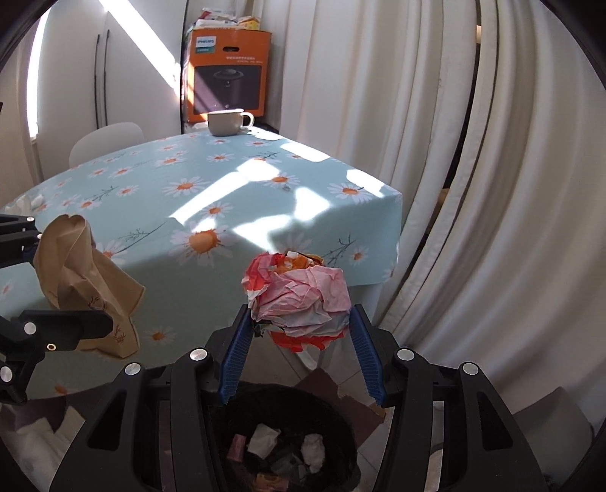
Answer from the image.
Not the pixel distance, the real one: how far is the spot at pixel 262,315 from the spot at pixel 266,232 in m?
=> 0.132 m
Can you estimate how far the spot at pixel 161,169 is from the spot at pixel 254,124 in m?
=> 1.094 m
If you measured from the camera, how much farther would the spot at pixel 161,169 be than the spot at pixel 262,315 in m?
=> 0.234 m
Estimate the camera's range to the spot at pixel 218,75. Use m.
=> 0.868 m
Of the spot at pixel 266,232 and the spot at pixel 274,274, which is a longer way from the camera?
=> The spot at pixel 266,232
